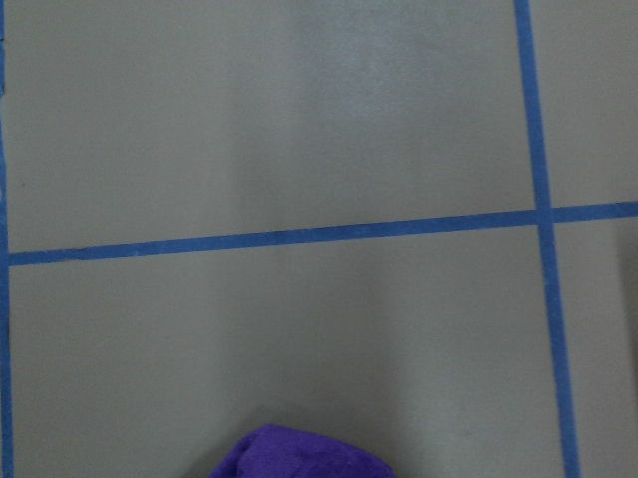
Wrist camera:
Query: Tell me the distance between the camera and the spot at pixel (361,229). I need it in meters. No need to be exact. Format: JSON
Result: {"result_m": 0.32}
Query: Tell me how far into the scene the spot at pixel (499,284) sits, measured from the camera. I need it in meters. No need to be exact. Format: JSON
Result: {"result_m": 0.31}
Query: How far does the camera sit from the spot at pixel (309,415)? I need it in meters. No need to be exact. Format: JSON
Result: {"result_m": 0.32}
